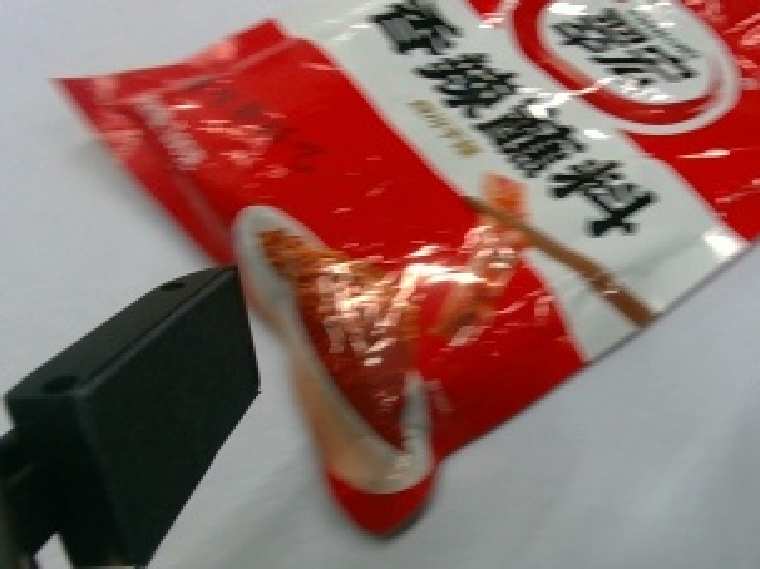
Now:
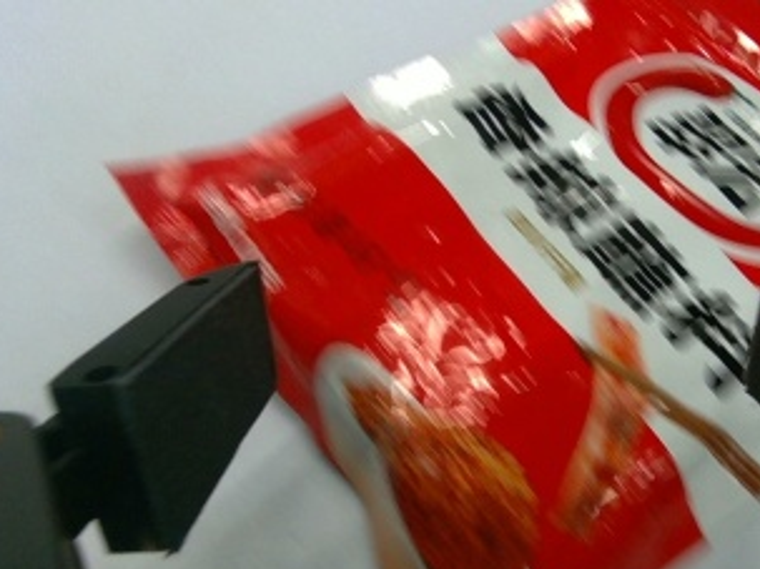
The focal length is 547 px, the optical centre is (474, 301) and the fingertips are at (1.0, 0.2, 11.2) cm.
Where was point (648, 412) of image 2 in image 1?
[531, 251]
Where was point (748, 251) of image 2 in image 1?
[638, 125]
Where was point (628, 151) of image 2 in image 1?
[529, 48]
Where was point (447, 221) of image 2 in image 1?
[357, 108]
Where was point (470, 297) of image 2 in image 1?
[373, 165]
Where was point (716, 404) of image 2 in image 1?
[599, 246]
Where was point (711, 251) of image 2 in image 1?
[603, 127]
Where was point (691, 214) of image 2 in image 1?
[587, 97]
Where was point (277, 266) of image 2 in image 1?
[202, 150]
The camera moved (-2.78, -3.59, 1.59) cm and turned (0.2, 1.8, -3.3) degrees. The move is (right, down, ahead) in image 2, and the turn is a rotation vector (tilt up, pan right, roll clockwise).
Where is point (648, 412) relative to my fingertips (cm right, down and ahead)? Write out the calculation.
Match in image 1: (531, 251)
Lens distortion: small
Corrected for the turn = (531, 251) rotated by (-0.2, -1.8, 3.3) degrees = (516, 256)
Parallax in y = 256 − 412 = -156 px
Pixels from centre = 256 − 301 = -45 px
Depth = (focal length × move down − pixels from centre × move ahead) ÷ parallax = (547 × (-3.59) − (-45) × 1.59) ÷ (-156) = (-1963.73 − (-71.55)) ÷ (-156) = -1892.18 ÷ (-156) = 12.1 cm
Right of the camera = (x − centre x) × depth ÷ focal length = (648 − 474) × 12.1 ÷ 547 = 3.8 cm
Down from the camera = (y − centre y) × depth ÷ focal length = (412 − 301) × 12.1 ÷ 547 = 2.5 cm
Offset = (right, down, depth) − fingertips = (3.8, 2.5, 12.1) − (1.0, 0.2, 11.2) = (2.8, 2.3, 0.9) cm
Would the fingertips close on that exact spot? no
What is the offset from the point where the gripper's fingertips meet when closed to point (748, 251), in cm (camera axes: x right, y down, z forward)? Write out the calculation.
Match in image 1: (638, 125)
Lens distortion: small
Corrected for the turn = (638, 125) rotated by (-0.2, -1.8, 3.3) degrees = (629, 138)
Parallax in x = 629 − 748 = -119 px
Pixels from centre = 629 − 474 = 155 px
Depth = (focal length × move right − pixels from centre × move ahead) ÷ parallax = (547 × (-2.78) − 155 × 1.59) ÷ (-119) = (-1520.66 − 246.45) ÷ (-119) = -1767.11 ÷ (-119) = 14.8 cm
Right of the camera = (x − centre x) × depth ÷ focal length = (748 − 474) × 14.8 ÷ 547 = 7.4 cm
Down from the camera = (y − centre y) × depth ÷ focal length = (251 − 301) × 14.8 ÷ 547 = -1.4 cm
Offset = (right, down, depth) − fingertips = (7.4, -1.4, 14.8) − (1.0, 0.2, 11.2) = (6.4, -1.6, 3.6) cm
Would the fingertips close on that exact spot? no
